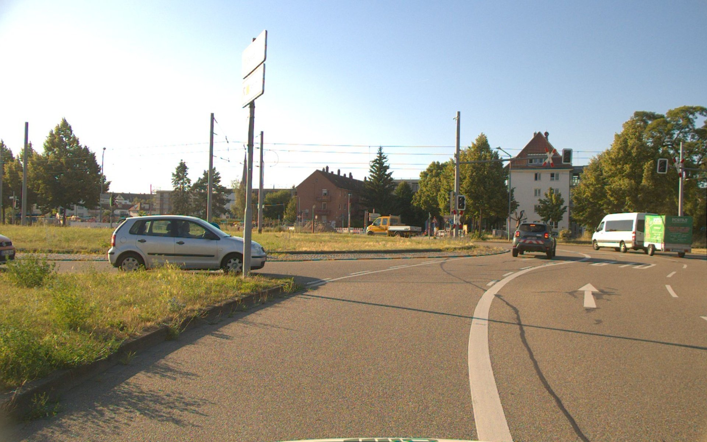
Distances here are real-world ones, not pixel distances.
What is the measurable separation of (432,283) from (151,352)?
9569mm

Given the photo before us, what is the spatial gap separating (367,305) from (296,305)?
136 cm

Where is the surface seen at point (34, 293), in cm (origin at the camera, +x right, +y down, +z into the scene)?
(-479, 107, 877)

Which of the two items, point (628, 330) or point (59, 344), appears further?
point (628, 330)

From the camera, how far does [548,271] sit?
2002 cm

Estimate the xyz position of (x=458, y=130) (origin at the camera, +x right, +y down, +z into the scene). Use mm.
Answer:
(6844, -5678, 40879)

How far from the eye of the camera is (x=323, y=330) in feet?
26.5

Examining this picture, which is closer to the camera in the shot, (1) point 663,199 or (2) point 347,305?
(2) point 347,305

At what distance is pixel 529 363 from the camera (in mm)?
6743

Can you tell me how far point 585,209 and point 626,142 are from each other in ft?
48.3

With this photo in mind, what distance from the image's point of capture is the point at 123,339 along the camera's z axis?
5.44 m

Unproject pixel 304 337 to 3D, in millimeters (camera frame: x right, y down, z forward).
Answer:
(-689, 1440, 7498)

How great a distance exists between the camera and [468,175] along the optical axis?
69.8m

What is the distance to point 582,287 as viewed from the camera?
14.9 m

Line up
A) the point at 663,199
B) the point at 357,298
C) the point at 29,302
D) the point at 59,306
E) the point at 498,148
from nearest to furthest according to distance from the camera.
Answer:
the point at 59,306 < the point at 29,302 < the point at 357,298 < the point at 663,199 < the point at 498,148

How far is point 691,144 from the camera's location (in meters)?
57.8

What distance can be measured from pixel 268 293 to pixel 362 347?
14.0ft

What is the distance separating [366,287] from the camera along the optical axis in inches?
528

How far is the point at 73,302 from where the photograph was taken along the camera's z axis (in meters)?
6.52

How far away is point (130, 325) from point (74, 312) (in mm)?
624

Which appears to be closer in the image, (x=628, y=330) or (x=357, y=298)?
(x=628, y=330)

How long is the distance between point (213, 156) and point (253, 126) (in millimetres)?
32463

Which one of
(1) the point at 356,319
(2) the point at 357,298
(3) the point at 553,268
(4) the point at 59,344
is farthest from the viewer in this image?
(3) the point at 553,268
